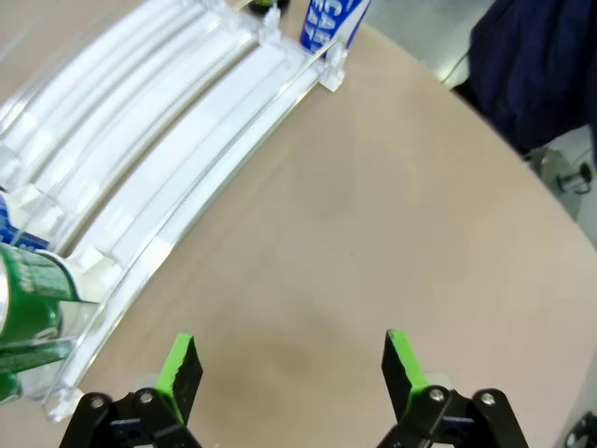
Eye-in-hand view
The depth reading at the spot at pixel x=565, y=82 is 41.3 cm.
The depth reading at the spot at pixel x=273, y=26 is 28.1 cm.
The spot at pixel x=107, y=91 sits 25.6 cm from the camera.
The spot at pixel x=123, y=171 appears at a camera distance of 24.7 cm.
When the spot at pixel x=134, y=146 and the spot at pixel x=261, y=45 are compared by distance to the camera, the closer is the spot at pixel x=134, y=146.
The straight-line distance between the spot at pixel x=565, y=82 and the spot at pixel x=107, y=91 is 67.1 cm.
